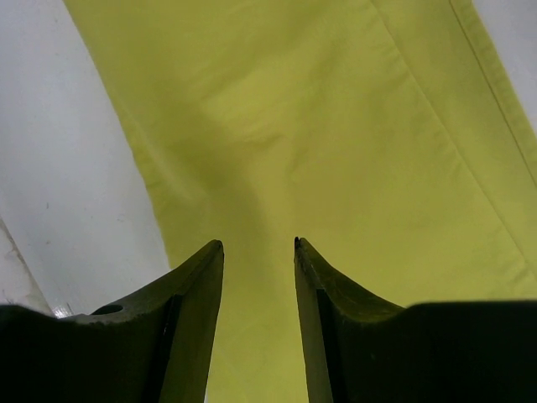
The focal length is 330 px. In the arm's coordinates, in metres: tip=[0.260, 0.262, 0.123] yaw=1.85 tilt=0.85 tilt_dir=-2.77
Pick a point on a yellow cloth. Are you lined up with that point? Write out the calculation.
Yellow cloth: pixel (361, 128)
Spot straight below the gripper: (277, 227)
Error right in the image ≈ 0.059 m
Error up in the image ≈ 0.068 m
Image right, in the arm's axes = (cos(yaw), sin(yaw)) = (cos(1.85), sin(1.85)) = (-0.276, 0.961)
Image up, in the arm's axes = (-sin(yaw), cos(yaw)) = (-0.961, -0.276)
Move = error right * image right + error up * image up = 0.059 * (-0.276, 0.961) + 0.068 * (-0.961, -0.276) = (-0.082, 0.038) m
New position = tip + move = (0.260, 0.262) + (-0.082, 0.038) = (0.178, 0.300) m
Distance to move = sqrt((-0.082)^2 + 0.038^2) = 0.090 m
Lined up (within 0.02 m)? 0.090 >= 0.02, so no
